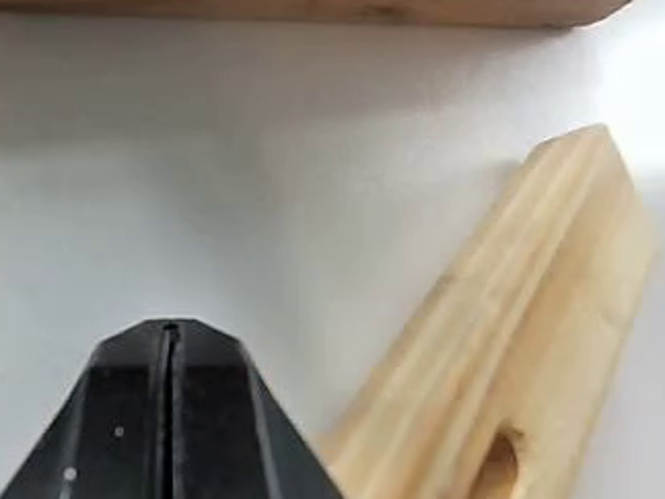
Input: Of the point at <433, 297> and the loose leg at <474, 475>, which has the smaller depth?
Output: loose leg at <474, 475>
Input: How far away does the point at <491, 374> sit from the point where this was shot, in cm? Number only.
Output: 12.4
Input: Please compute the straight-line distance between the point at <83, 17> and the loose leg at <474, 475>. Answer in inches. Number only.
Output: 4.0
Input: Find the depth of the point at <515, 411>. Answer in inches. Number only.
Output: 5.0
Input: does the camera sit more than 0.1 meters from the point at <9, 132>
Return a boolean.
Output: False
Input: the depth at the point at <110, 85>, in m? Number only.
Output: 0.100
